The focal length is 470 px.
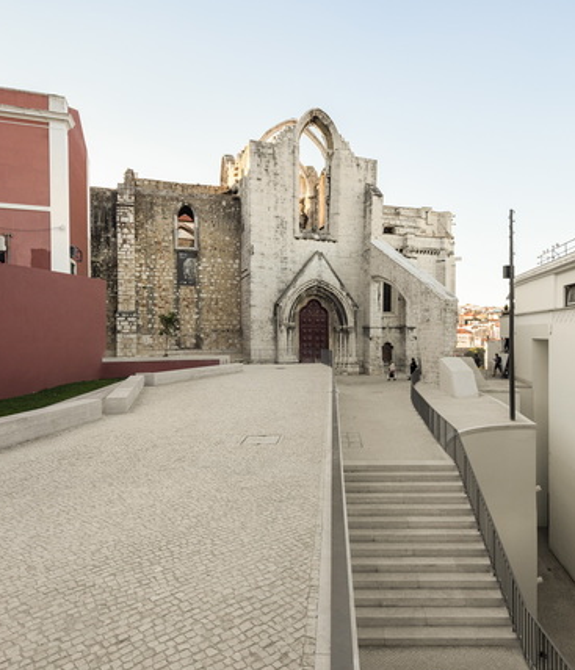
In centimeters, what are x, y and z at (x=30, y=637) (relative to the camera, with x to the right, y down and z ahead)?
(-190, 226, 373)

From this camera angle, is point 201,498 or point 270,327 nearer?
point 201,498

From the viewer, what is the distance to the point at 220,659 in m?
3.45

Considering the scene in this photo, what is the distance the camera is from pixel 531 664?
20.2 ft

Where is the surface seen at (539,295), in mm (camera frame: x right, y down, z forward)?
(9368, -1496, 16480)

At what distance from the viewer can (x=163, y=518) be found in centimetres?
577

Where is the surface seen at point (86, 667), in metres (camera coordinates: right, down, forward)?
(-1.36, 2.29, 3.40)

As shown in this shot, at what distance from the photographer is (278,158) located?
2285 cm

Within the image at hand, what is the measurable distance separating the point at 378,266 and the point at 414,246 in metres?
6.87

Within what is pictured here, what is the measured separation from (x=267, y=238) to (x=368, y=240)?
5.00 m

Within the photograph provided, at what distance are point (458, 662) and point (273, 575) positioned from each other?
381 centimetres

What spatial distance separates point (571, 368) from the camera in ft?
44.6

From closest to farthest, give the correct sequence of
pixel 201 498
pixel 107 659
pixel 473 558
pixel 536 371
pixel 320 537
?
pixel 107 659
pixel 320 537
pixel 201 498
pixel 473 558
pixel 536 371

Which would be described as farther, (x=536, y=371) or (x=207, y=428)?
(x=536, y=371)

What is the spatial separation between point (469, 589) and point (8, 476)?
24.1 feet

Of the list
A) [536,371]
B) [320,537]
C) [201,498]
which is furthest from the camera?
[536,371]

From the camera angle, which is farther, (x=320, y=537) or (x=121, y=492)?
(x=121, y=492)

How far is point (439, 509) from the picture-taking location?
28.5 ft

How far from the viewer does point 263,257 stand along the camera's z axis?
22.8m

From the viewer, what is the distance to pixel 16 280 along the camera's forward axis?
11545mm

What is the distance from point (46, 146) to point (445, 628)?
15744 millimetres

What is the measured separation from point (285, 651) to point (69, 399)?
9631 millimetres

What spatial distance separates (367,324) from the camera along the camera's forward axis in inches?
893
